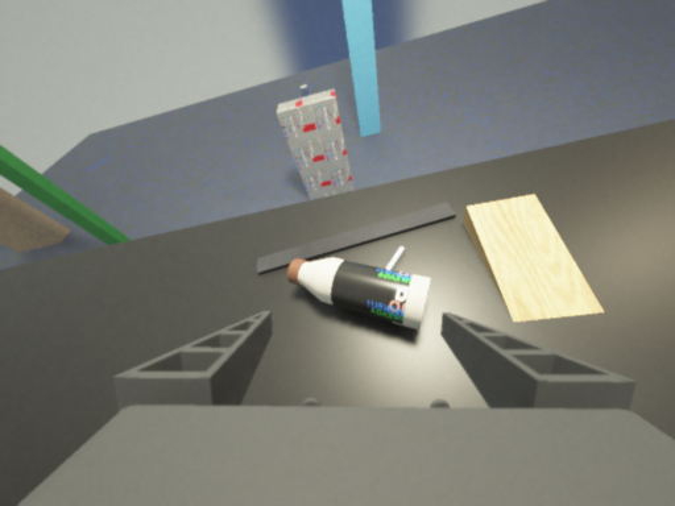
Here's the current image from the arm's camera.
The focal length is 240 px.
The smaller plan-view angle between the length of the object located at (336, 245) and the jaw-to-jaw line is 12°.
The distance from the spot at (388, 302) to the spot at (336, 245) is 5 inches.
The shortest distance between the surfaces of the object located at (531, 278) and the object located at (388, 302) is 3 inches.
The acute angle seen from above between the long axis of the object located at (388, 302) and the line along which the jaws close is 22°.
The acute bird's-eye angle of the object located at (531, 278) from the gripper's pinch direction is 87°.
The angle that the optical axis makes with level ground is 51°.
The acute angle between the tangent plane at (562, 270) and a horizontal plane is 11°.
